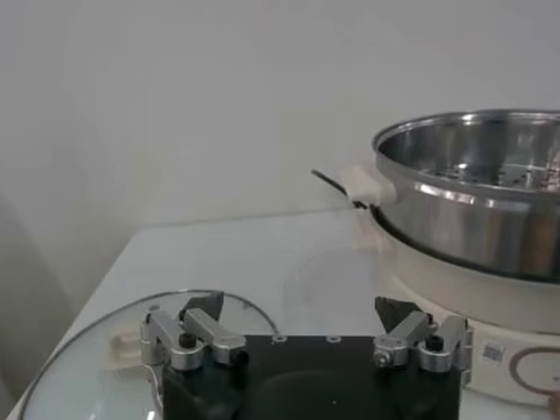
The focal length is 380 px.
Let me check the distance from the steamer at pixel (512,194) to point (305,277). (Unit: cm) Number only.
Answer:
35.5
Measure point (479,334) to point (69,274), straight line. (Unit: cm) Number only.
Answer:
79.1
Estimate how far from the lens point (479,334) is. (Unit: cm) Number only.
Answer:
31.2
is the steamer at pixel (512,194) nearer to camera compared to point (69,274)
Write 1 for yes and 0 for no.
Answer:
1
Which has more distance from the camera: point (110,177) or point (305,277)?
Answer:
point (110,177)
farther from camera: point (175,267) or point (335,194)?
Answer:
point (335,194)
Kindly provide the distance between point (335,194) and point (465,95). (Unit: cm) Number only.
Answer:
29.4
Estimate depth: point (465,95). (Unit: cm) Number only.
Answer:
67.0
